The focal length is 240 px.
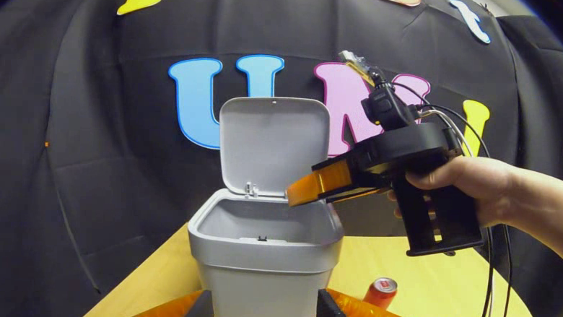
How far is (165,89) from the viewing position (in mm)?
601

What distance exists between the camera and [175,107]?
0.619m

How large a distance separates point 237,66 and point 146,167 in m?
0.475

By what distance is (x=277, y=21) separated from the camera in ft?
1.806

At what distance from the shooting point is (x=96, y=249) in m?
0.589

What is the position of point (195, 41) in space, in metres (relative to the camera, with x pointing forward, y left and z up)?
(0.559, 0.237, 0.397)

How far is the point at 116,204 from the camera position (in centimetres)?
69.0

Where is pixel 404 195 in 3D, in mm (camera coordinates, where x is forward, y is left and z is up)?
(196, -118, -36)

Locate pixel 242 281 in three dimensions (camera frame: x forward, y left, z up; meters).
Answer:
(0.260, 0.049, -0.182)

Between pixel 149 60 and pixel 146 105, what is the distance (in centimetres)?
17.0

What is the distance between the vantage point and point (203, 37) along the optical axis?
1.826ft

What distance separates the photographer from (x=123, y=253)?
2.280 ft

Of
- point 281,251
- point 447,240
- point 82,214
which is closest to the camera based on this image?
point 447,240

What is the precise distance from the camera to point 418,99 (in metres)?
0.594

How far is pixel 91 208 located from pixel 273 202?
681 millimetres

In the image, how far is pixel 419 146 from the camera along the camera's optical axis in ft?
0.485

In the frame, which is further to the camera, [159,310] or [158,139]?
[158,139]

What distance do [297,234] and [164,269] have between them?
0.393 metres

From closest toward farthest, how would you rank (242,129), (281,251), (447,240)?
(447,240)
(281,251)
(242,129)

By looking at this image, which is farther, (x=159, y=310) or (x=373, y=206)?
(x=373, y=206)

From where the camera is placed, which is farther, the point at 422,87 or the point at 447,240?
the point at 422,87

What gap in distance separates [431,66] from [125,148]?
41.57 inches

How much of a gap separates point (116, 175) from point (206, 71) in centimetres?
53.0
